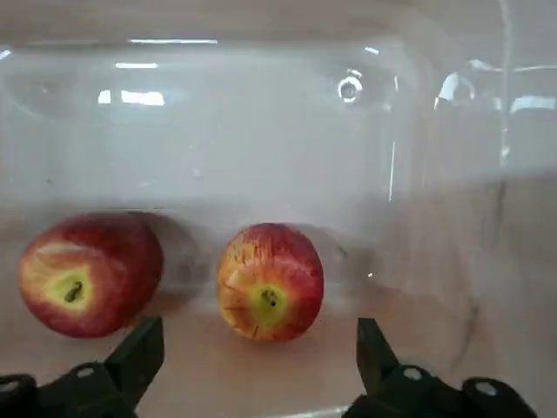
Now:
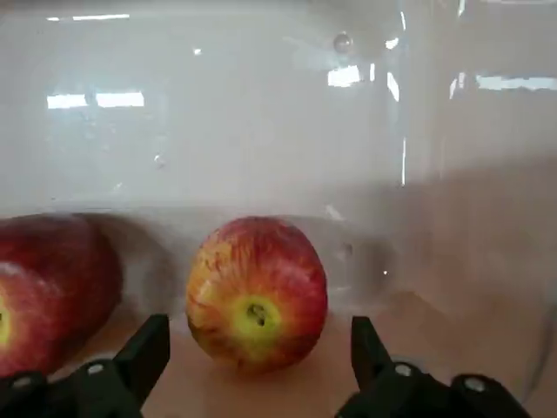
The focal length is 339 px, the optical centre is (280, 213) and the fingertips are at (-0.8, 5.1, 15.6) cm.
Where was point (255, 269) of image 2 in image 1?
[270, 264]
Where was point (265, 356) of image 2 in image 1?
[273, 330]
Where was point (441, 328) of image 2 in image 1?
[408, 318]
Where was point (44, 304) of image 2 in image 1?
[116, 279]
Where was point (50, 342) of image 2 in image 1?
[116, 307]
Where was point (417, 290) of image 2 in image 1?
[395, 289]
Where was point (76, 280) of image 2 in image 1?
[137, 264]
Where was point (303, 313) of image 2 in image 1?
[304, 299]
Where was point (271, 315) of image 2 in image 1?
[281, 299]
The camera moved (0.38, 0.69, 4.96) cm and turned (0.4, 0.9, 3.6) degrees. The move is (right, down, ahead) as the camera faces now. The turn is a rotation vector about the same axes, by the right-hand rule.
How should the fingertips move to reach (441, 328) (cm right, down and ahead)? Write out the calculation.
Match in image 1: (408, 318)
Lens distortion: small
With the camera's turn undone = (408, 318) rotated by (-0.4, -0.9, -3.6) degrees = (409, 312)
Parallax in x = 409 - 441 = -32 px
Pixels from centre = 409 - 280 = 129 px
Depth = (focal length * move right - pixels from centre * move ahead) / parallax = (339 * 0.38 - 129 * 4.96) / (-32) = (128.82 - 639.84) / (-32) = -511.02 / (-32) = 16.0 cm
Right of the camera = (x - centre x) * depth / focal length = (441 - 280) * 16.0 / 339 = 7.6 cm
Down from the camera = (y - centre y) * depth / focal length = (328 - 213) * 16.0 / 339 = 5.4 cm
From the fingertips = (right, down, depth) - fingertips = (7.6, 5.4, 16.0) - (-0.8, 5.1, 15.6) = (8.4, 0.3, 0.4) cm
Between the fingers? no
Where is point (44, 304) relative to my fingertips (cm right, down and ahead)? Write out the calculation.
Match in image 1: (116, 279)
Lens distortion: small
With the camera's turn undone = (116, 279) rotated by (-0.4, -0.9, -3.6) degrees = (114, 292)
Parallax in x = 114 - 44 = 70 px
Pixels from centre = 114 - 280 = -166 px
Depth = (focal length * move right - pixels from centre * move ahead) / parallax = (339 * 0.38 - (-166) * 4.96) / 70 = (128.82 - (-823.36)) / 70 = 952.18 / 70 = 13.6 cm
Right of the camera = (x - centre x) * depth / focal length = (44 - 280) * 13.6 / 339 = -9.5 cm
Down from the camera = (y - centre y) * depth / focal length = (304 - 213) * 13.6 / 339 = 3.7 cm
From the fingertips = (right, down, depth) - fingertips = (-9.5, 3.7, 13.6) - (-0.8, 5.1, 15.6) = (-8.7, -1.4, -2.0) cm
Between the fingers? no
